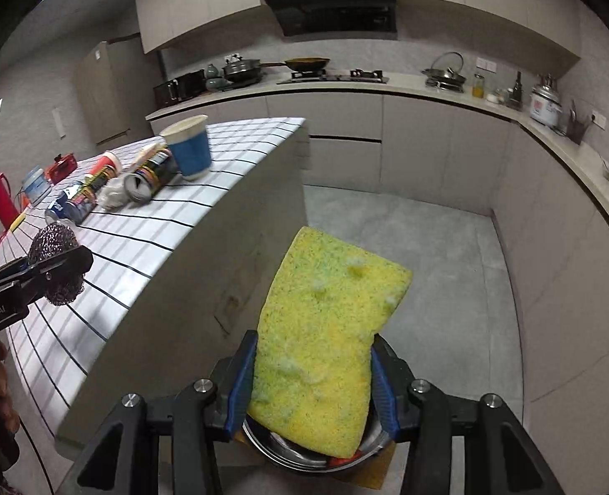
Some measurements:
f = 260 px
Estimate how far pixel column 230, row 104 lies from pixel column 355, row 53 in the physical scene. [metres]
about 1.04 m
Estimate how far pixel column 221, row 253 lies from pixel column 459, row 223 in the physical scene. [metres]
about 1.66 m
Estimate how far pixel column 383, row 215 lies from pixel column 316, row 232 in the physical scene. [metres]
about 1.59 m
